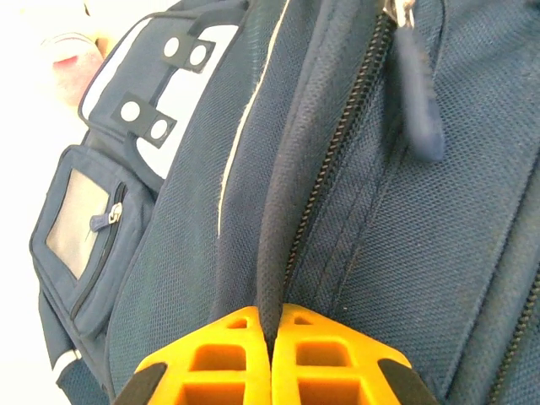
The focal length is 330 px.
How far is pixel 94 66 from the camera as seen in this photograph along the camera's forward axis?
419 millimetres

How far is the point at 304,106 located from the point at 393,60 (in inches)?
1.43

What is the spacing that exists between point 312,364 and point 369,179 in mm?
51

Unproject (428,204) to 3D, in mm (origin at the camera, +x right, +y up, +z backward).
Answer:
(43, -1, -87)

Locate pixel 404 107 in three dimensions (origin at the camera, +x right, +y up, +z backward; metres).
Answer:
(0.038, 0.026, -0.090)

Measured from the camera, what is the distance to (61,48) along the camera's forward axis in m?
0.403

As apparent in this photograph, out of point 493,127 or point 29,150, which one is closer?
point 493,127

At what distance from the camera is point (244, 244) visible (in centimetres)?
10.0

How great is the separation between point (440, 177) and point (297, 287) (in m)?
0.049

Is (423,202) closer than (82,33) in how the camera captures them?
Yes

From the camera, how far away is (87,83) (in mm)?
422

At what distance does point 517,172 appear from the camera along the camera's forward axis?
0.080 m

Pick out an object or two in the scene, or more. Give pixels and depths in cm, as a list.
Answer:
- zip (337, 161): 9.0 cm

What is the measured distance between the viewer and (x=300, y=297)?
92 mm

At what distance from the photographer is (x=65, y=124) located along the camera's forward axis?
1.567 feet

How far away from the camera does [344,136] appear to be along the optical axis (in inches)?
3.47

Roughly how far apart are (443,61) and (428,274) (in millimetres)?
63
